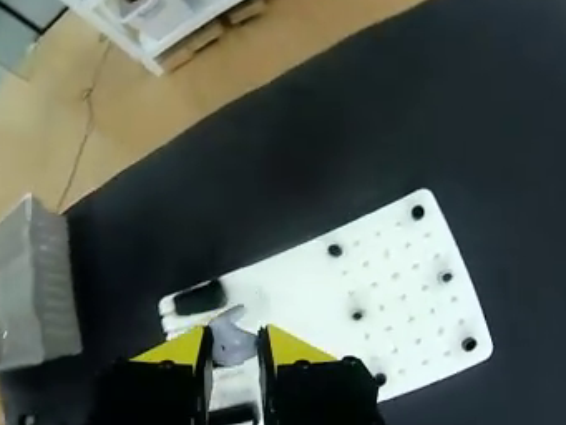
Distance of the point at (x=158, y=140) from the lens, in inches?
Approximately 59.1 inches.
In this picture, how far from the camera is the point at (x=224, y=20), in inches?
Approximately 60.6 inches.
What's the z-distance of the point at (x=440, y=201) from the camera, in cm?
Approximately 29.0 centimetres.
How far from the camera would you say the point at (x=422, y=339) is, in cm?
Approximately 26.1 centimetres.
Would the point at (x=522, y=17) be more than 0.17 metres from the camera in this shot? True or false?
True.
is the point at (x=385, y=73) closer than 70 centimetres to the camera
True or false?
True.
